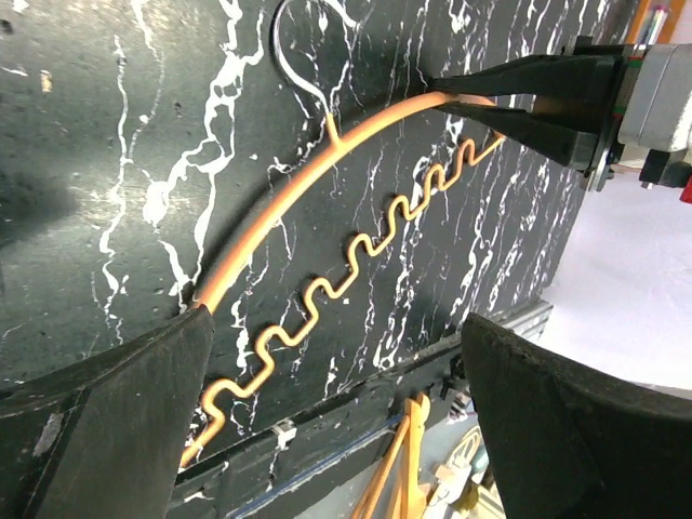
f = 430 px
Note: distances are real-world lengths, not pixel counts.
distance from point (615, 275) to point (531, 25) ... 54.5 cm
point (615, 275) depth (from camera) ... 75.5 cm
depth of point (343, 235) ... 30.8 cm
point (556, 36) behind point (304, 237) (depth) ... 15.3 cm
